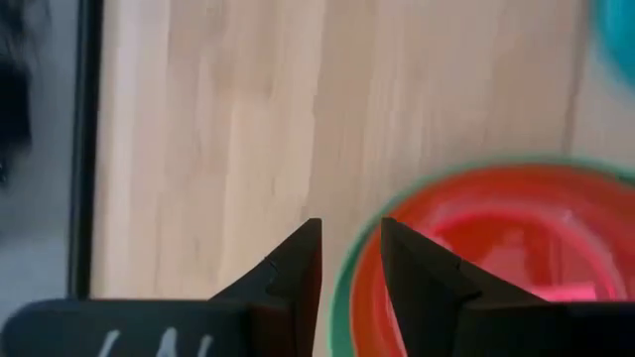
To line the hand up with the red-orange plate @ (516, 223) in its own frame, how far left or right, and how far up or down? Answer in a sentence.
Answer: Move 0.122 metres right and 0.045 metres down.
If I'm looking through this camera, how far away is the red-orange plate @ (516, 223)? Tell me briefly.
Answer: 0.216 metres from the camera.
